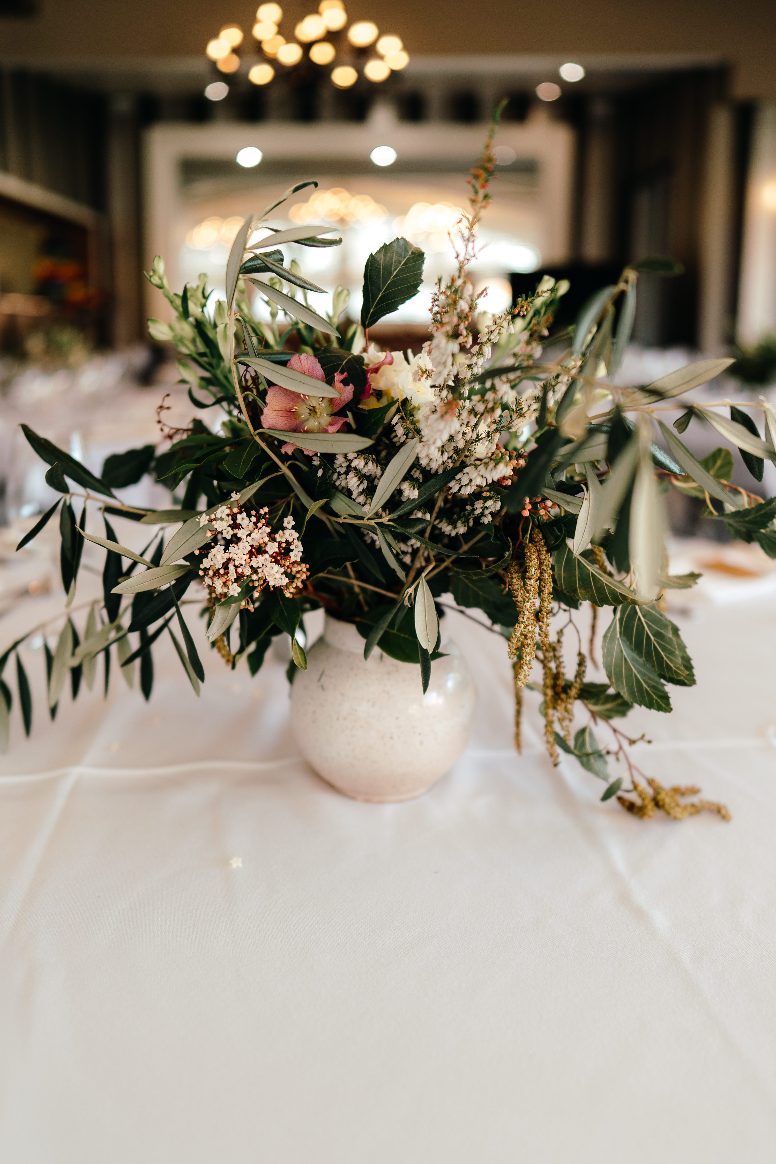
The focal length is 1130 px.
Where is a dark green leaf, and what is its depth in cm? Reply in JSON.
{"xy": [632, 672], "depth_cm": 71.6}
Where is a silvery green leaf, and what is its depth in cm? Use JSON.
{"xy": [647, 529], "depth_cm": 51.9}
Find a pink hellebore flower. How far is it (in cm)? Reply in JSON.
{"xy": [305, 405], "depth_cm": 69.6}
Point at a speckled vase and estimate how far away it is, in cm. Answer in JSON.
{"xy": [379, 716], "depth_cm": 77.8}
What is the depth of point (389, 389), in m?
0.714
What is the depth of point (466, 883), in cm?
72.7
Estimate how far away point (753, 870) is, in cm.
74.1
